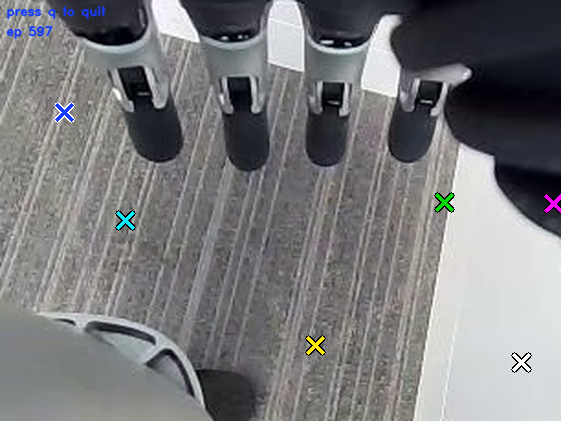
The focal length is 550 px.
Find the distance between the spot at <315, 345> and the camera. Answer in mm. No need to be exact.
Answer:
579 mm
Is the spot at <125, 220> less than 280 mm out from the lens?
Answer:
no
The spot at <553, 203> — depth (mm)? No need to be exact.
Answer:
64 mm
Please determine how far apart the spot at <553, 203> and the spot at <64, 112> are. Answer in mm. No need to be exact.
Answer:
623 mm
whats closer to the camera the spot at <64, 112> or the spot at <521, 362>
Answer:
the spot at <521, 362>
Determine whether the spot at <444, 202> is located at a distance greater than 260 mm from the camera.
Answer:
yes
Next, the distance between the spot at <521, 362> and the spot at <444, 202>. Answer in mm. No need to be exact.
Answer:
246 mm
